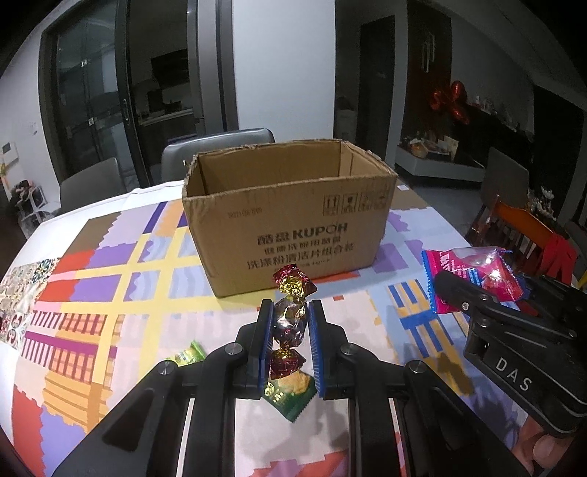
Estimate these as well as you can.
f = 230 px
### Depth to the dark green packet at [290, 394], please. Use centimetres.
The dark green packet at [290, 394] sits about 18.9 cm away.

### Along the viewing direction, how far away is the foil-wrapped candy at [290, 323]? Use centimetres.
Roughly 10.5 cm.

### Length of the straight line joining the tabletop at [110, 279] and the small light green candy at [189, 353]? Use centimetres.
About 24.1 cm, straight-line.

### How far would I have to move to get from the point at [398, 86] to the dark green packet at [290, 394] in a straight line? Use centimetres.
Somewhere around 284.2 cm.

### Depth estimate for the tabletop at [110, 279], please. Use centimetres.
Looks like 30.9 cm.

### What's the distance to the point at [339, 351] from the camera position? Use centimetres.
7.4 cm or so.

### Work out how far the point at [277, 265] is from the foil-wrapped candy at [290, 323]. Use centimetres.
Straight line: 16.7 cm.

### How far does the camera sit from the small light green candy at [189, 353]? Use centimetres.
Estimated at 21.5 cm.

